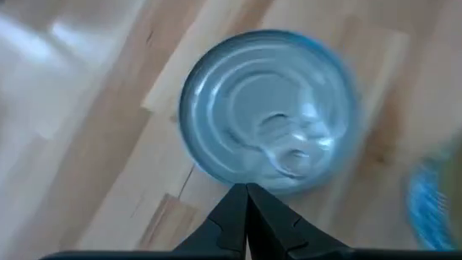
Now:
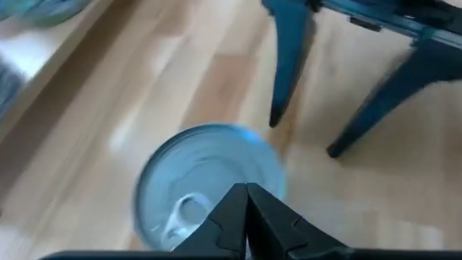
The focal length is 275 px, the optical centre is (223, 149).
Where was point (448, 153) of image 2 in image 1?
out of view
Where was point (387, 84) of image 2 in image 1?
moved
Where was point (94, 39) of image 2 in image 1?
out of view
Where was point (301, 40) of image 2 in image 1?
moved
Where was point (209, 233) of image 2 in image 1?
on the gripper
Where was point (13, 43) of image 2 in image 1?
out of view
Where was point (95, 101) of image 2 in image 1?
out of view
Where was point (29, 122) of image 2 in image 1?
out of view
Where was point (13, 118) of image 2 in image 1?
out of view
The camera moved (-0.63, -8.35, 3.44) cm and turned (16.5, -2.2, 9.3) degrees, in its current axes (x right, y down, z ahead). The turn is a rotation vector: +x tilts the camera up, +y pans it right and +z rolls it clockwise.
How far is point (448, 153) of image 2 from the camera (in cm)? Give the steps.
Same point in image 1: out of view, so can't triangulate
Estimated depth ≈ 16.4 cm
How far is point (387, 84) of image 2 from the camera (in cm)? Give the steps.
Same point in image 1: it moved, so can't triangulate
Estimated depth ≈ 15.5 cm
